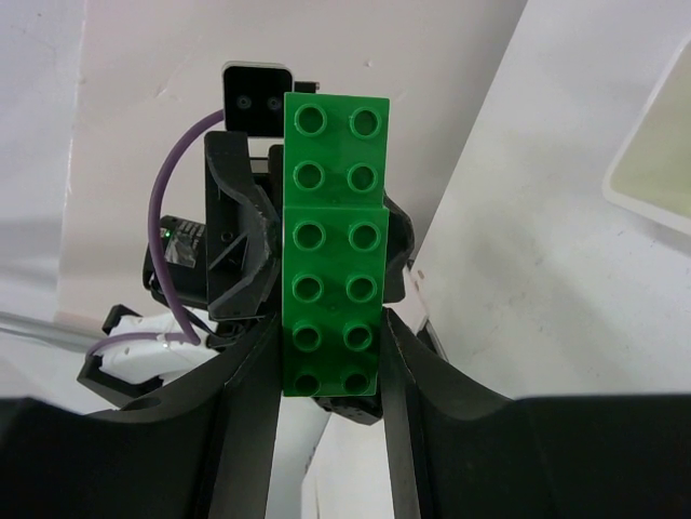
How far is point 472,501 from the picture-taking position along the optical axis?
0.050 metres

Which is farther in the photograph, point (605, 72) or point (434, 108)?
point (434, 108)

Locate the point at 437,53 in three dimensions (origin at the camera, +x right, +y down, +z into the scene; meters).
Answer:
(0.133, -0.309, 0.626)

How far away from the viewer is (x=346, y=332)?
0.431 feet

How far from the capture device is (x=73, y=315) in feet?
2.415

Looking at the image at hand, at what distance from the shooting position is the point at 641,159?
23.8cm

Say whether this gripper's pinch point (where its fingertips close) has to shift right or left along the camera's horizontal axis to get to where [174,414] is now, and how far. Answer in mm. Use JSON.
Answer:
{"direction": "left", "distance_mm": 21}

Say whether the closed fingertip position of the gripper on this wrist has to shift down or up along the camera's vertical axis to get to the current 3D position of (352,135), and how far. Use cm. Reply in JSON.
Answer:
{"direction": "up", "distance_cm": 5.7}

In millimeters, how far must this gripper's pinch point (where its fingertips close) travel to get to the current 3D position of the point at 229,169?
104

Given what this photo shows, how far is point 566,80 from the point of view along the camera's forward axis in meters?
0.417

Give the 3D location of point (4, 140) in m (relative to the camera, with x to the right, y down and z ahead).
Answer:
(-0.541, -0.193, 0.665)

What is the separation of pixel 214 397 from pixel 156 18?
2.112 feet

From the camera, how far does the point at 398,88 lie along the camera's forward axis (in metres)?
0.642

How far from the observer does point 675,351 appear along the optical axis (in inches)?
9.55

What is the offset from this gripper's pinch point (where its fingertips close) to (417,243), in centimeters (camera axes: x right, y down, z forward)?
(12.9, -5.2, 60.8)

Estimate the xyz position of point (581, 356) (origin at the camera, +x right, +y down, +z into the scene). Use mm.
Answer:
(170, 68, 307)

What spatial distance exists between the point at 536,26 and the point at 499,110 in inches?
3.98

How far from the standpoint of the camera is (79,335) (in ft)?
2.360

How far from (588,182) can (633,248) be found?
0.268ft

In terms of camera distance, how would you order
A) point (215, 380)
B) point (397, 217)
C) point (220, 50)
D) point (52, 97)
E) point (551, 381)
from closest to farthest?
1. point (215, 380)
2. point (397, 217)
3. point (551, 381)
4. point (220, 50)
5. point (52, 97)

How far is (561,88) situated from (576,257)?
0.191m

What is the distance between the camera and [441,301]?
55.6 cm

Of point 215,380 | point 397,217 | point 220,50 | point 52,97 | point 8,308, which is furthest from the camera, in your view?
point 8,308

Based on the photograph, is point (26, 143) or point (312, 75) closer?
point (312, 75)

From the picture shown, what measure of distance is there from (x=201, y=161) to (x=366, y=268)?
588 mm

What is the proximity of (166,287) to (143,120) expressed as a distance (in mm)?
436

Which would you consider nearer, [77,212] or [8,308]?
[77,212]
